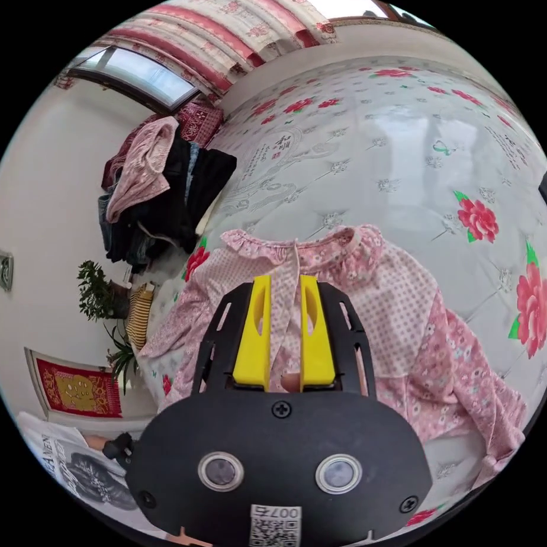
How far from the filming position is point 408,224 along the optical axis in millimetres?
183

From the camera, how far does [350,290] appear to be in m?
0.19

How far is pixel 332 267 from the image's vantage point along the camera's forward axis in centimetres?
20.5

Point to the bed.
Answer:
(405, 157)

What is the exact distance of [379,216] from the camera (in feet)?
0.70

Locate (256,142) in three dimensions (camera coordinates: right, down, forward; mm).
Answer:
(-69, -517, 544)

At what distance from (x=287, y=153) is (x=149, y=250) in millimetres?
696

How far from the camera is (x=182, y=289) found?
19.02 inches

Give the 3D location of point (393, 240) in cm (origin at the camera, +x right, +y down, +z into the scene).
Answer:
(16.5, -4.8, 19.2)

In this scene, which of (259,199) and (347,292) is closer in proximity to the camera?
(347,292)

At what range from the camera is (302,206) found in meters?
0.30

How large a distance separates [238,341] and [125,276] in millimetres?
1622

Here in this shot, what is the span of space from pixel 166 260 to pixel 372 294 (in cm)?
77.0

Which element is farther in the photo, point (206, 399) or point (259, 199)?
point (259, 199)

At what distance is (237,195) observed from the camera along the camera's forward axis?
0.46 metres

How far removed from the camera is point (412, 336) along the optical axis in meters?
0.13

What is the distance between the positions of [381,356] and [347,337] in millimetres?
130

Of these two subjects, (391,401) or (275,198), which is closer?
(391,401)
